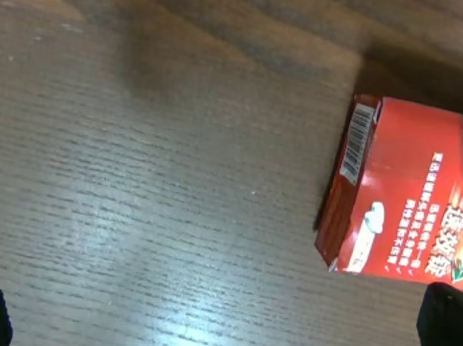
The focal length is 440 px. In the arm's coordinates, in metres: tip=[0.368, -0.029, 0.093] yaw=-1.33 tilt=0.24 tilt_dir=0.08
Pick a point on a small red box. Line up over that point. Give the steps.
Small red box: pixel (455, 181)
Going straight down, the gripper lands at: (192, 178)
Gap right in the image ~ 0.099 m
Gap up in the image ~ 0.009 m
Image right, in the arm's axes = (cos(yaw), sin(yaw)) = (cos(-1.33), sin(-1.33)) = (0.238, -0.971)
Image up, in the arm's axes = (-sin(yaw), cos(yaw)) = (0.971, 0.238)
Move = gap right * image right + gap up * image up = 0.099 * (0.238, -0.971) + 0.009 * (0.971, 0.238) = (0.032, -0.094) m
Target = tip + move = (0.368, -0.029) + (0.032, -0.094) = (0.400, -0.123) m
Length of the move = sqrt(0.032**2 + (-0.094)**2) = 0.099 m
Lined up to begin with (within 0.02 m)? 0.099 >= 0.02, so no
